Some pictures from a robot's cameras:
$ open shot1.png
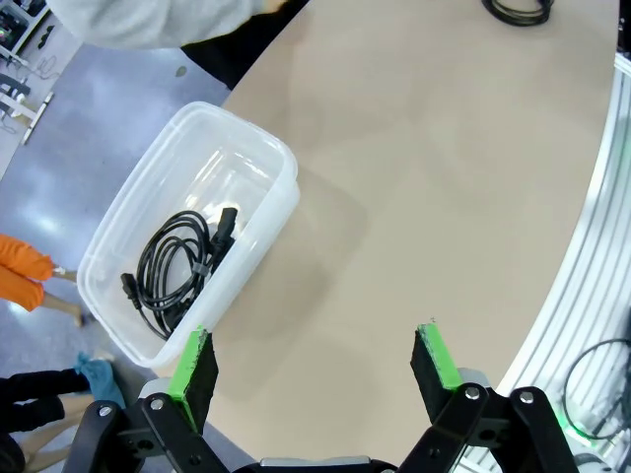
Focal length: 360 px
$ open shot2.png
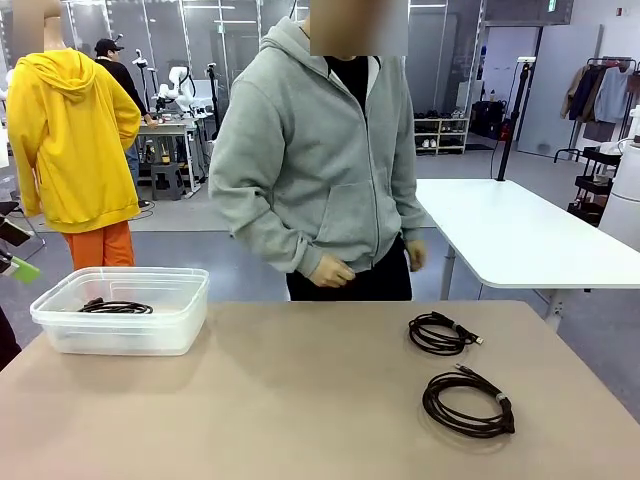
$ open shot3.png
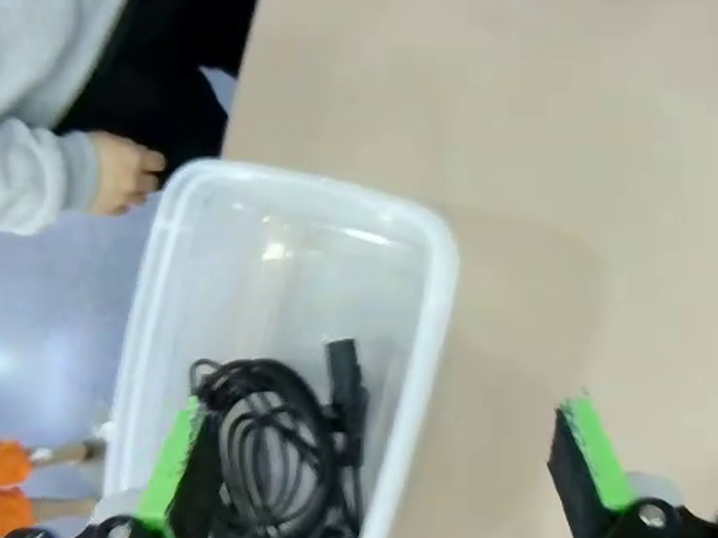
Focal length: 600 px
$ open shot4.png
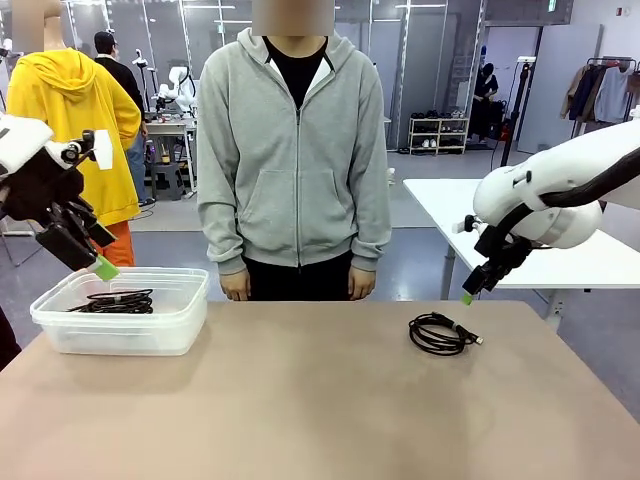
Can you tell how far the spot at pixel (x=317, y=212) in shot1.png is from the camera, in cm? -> 50.2
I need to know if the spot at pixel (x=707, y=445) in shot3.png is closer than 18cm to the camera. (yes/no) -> no
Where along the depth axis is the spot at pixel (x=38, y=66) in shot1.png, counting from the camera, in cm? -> 253.8
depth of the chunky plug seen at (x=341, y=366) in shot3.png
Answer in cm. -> 40.5
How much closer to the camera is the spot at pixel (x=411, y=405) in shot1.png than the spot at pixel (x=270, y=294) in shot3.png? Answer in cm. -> 7.1
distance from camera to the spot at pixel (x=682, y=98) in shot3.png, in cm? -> 37.8
